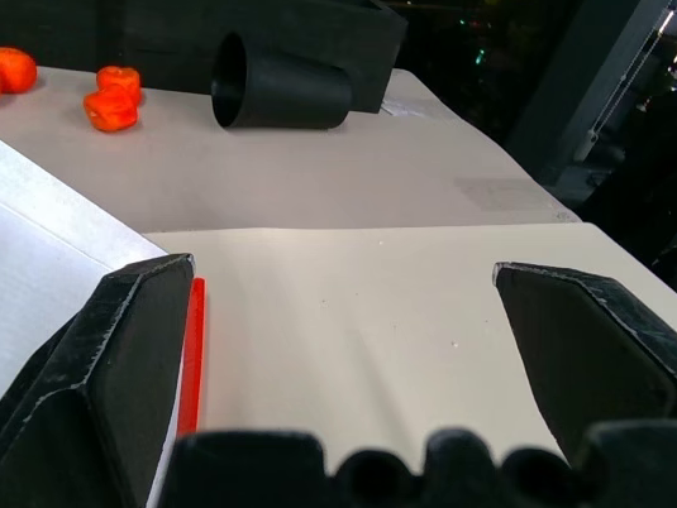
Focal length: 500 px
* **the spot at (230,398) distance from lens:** 219 mm.
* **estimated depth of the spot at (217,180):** 393 mm.
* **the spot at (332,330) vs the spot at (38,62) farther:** The spot at (38,62).
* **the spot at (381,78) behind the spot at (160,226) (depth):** 238 mm.
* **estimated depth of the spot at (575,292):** 78 mm.
